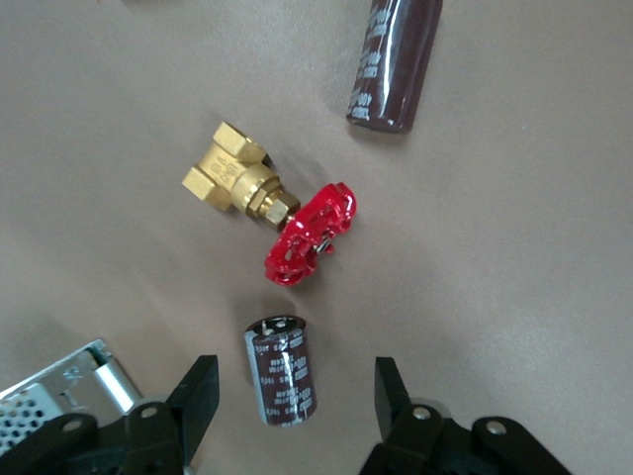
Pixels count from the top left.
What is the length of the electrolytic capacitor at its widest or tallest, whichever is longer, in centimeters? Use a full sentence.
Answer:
The maximum extent of the electrolytic capacitor is roughly 5.3 centimetres.
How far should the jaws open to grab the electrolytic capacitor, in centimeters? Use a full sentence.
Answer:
For the electrolytic capacitor, the width is 2.7 centimetres.
